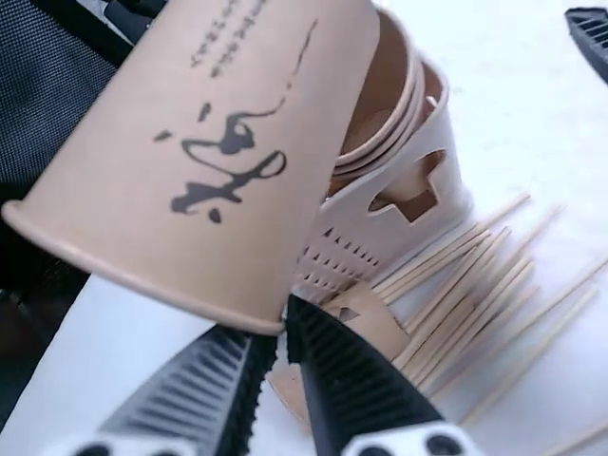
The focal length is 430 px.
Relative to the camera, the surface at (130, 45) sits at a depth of 61.5 centimetres.
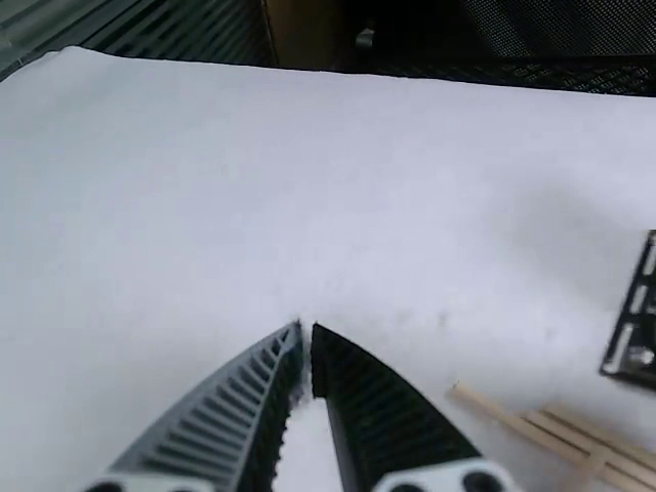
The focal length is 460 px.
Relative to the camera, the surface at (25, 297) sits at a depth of 28.7 centimetres.
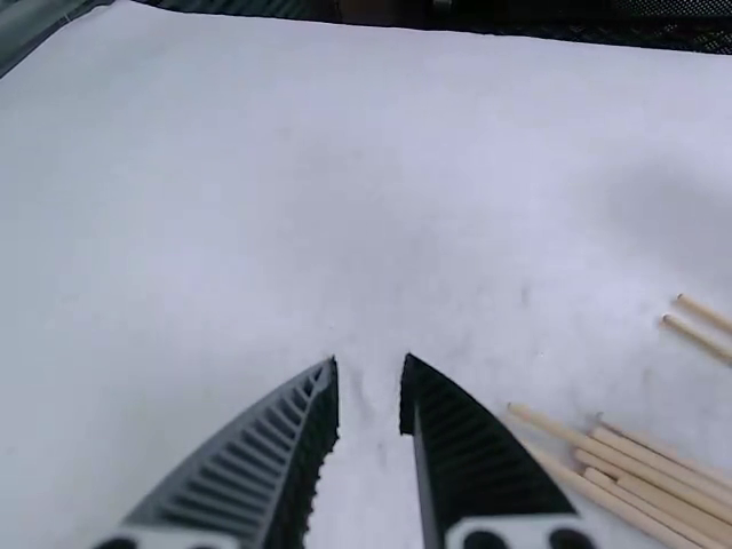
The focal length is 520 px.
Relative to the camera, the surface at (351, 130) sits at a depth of 36.4 centimetres.
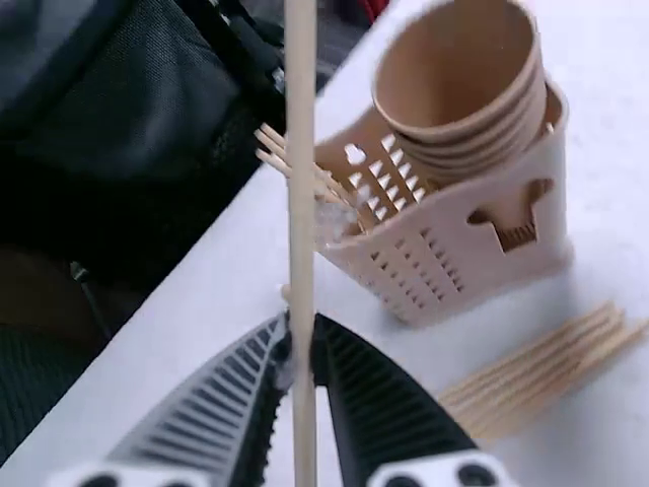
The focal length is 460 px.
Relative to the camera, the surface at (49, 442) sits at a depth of 51.5 centimetres.
